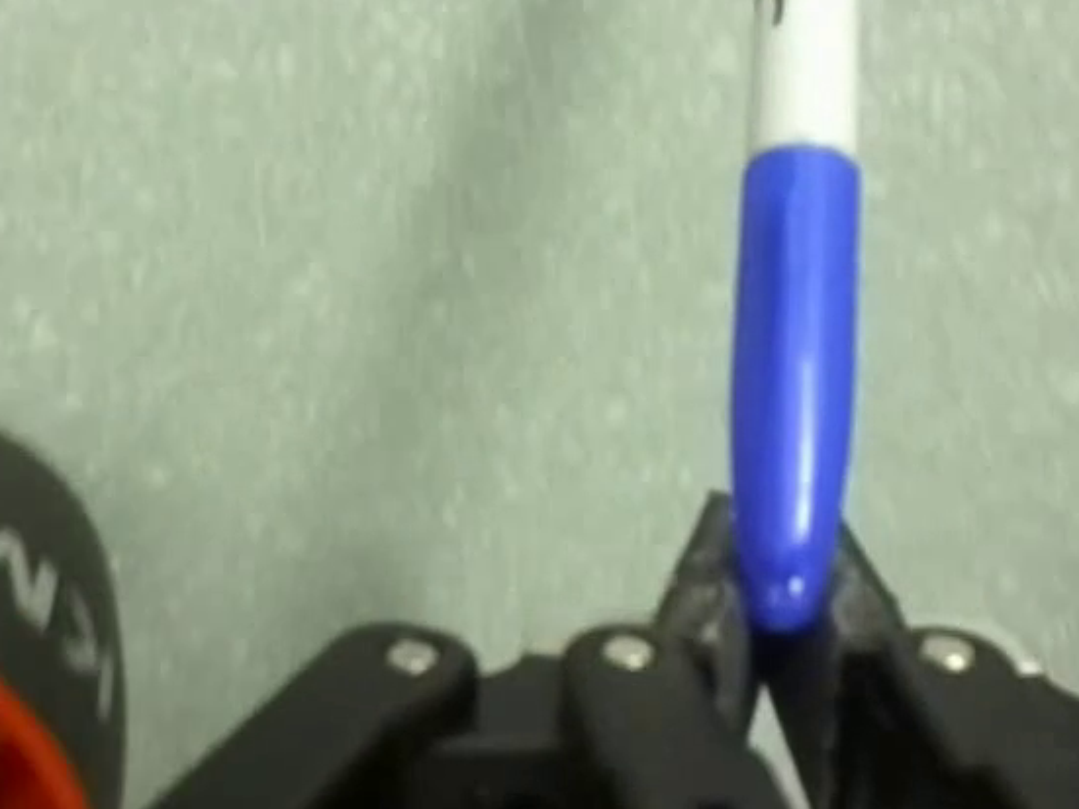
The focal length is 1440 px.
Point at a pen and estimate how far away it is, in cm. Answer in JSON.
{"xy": [792, 406], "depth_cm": 14.9}
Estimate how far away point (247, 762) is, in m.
0.11
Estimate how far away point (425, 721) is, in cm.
11.5
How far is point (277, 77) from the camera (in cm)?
24.2
